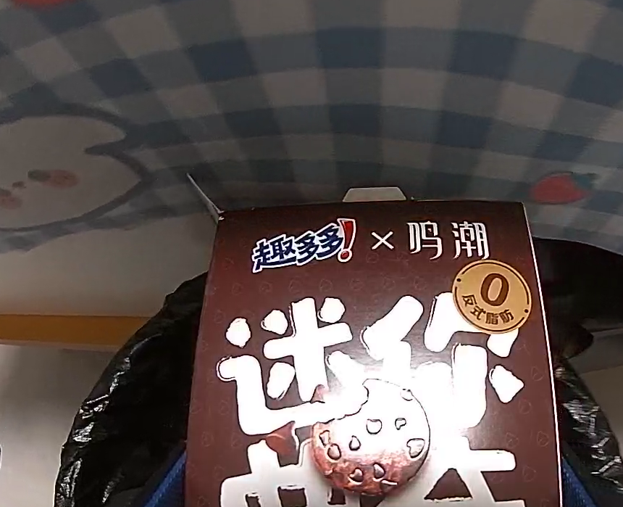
Q: I want the one farther from the camera, the spot at pixel <327, 386> or the spot at pixel <216, 1>. Use a full sentence.
A: Of the pair the spot at pixel <327, 386> and the spot at pixel <216, 1>, the one farther out is the spot at pixel <327, 386>.
Q: Tell me by how much the spot at pixel <177, 187> is farther from the camera than the spot at pixel <515, 88>. Use a full sentence.
A: The range offset of the spot at pixel <177, 187> beyond the spot at pixel <515, 88> is 4.5cm.
Q: Compute the depth of the spot at pixel <486, 33> in camera coordinates. Use a full sentence.
A: The depth of the spot at pixel <486, 33> is 7.5cm.
Q: Please estimate how far the spot at pixel <177, 187> lies from the spot at pixel <311, 360>. Use a full sentence.
A: The Euclidean distance from the spot at pixel <177, 187> to the spot at pixel <311, 360> measures 6.7cm.
Q: How much distance separates the camera from the spot at pixel <311, 360>? Use a full sentence.
A: The spot at pixel <311, 360> has a depth from the camera of 10.3cm.
Q: Checking: how far is the spot at pixel <401, 25> from my camera right now? Use a full sentence.
A: The estimated depth of the spot at pixel <401, 25> from the camera is 7.7cm.
Q: What's the length of the vector from the spot at pixel <327, 386> to the spot at pixel <401, 25>? Use a full sentence.
A: The distance of the spot at pixel <327, 386> from the spot at pixel <401, 25> is about 7.9cm.
